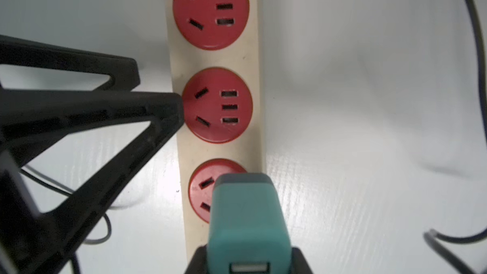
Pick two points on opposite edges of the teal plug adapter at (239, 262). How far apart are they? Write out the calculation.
Actual size ~ 2.5 cm
Opposite edges: (206, 262), (291, 262)
Apparent size = 291 - 206 = 85 px
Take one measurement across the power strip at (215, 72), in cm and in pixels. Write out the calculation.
Actual size ~ 4.6 cm
Opposite edges: (171, 76), (260, 69)
Apparent size = sqrt((260 - 171)**2 + (76 - 69)**2) = 89 px
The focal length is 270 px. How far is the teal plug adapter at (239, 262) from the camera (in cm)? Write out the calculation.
Depth = focal length * actual size / apparent size = 270 * 2.5 / 85 = 7.9 cm
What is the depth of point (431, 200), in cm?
16.6
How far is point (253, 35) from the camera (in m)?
0.131
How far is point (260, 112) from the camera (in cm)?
13.7
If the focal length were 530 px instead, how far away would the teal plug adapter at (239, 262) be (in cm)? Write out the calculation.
Depth = focal length * actual size / apparent size = 530 * 2.5 / 85 = 15.6 cm
